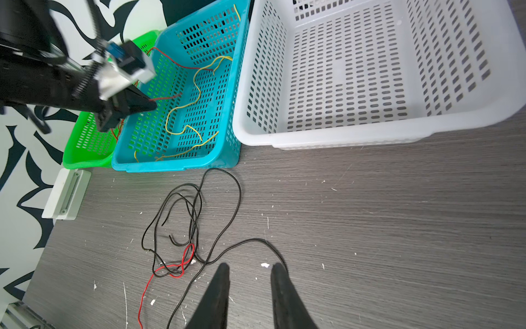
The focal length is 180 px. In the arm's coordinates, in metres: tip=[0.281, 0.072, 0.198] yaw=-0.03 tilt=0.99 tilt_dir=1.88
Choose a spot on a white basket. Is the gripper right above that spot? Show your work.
White basket: pixel (413, 66)
Going straight down, the gripper lands at: (317, 265)
Offset right in the picture: about 0.169 m
Offset up in the picture: about 0.238 m
Picture right, in the arm's axes = (cos(yaw), sin(yaw)) = (cos(-0.03), sin(-0.03)) = (1.000, -0.030)
Picture up, in the arm's axes = (-sin(yaw), cos(yaw)) = (0.030, 1.000)
Move = offset right * picture right + offset up * picture up = 0.169 * (1.000, -0.030) + 0.238 * (0.030, 1.000) = (0.176, 0.233) m
Goal = tip + move = (0.281, 0.072) + (0.176, 0.233) = (0.457, 0.305) m
Length of the move = sqrt(0.176^2 + 0.233^2) = 0.292 m
Lined up (within 0.02 m)? 0.292 >= 0.02, so no
